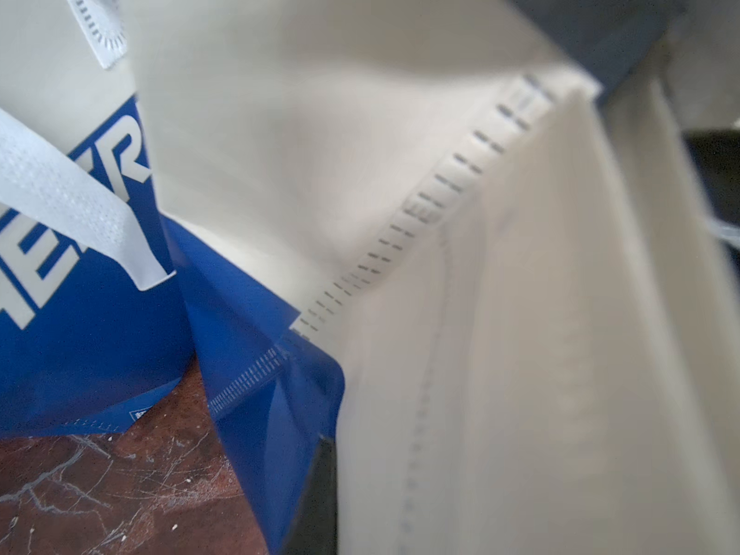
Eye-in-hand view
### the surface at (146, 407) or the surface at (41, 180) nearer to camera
The nearer one is the surface at (41, 180).

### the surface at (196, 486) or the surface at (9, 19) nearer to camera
The nearer one is the surface at (9, 19).

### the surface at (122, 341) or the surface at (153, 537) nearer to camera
The nearer one is the surface at (122, 341).

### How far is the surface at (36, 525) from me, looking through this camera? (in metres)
Depth: 0.181m.

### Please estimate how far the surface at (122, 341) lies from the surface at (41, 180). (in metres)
Estimated: 0.102m.

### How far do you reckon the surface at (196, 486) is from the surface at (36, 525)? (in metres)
The distance is about 0.097m.

